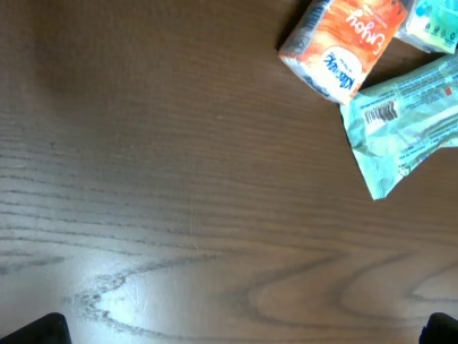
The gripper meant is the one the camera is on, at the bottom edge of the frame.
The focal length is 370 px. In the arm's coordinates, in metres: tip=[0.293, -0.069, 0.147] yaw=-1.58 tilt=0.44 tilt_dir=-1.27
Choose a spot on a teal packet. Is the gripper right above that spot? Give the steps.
Teal packet: at (412, 117)
Going straight down, the gripper lands at: (139, 183)
Gap right in the picture ~ 0.187 m
Gap up in the picture ~ 0.040 m
Picture right, in the arm's axes = (cos(yaw), sin(yaw)) = (cos(-1.58), sin(-1.58)) = (-0.009, -1.000)
Picture up, in the arm's axes = (-sin(yaw), cos(yaw)) = (1.000, -0.009)
Move = gap right * picture right + gap up * picture up = 0.187 * (-0.009, -1.000) + 0.040 * (1.000, -0.009) = (0.038, -0.187) m
Goal = tip + move = (0.293, -0.069) + (0.038, -0.187) = (0.331, -0.256) m
Distance to move = sqrt(0.038**2 + (-0.187)**2) = 0.191 m
Lined up (within 0.02 m)? 0.191 >= 0.02, so no
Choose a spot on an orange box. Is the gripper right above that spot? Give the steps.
Orange box: at (342, 37)
Going straight down, the gripper lands at: (139, 183)
Gap right in the picture ~ 0.119 m
Gap up in the picture ~ 0.088 m
Picture right, in the arm's axes = (cos(yaw), sin(yaw)) = (cos(-1.58), sin(-1.58)) = (-0.009, -1.000)
Picture up, in the arm's axes = (-sin(yaw), cos(yaw)) = (1.000, -0.009)
Move = gap right * picture right + gap up * picture up = 0.119 * (-0.009, -1.000) + 0.088 * (1.000, -0.009) = (0.087, -0.120) m
Goal = tip + move = (0.293, -0.069) + (0.087, -0.120) = (0.380, -0.189) m
Distance to move = sqrt(0.087**2 + (-0.120)**2) = 0.148 m
Lined up (within 0.02 m)? 0.148 >= 0.02, so no
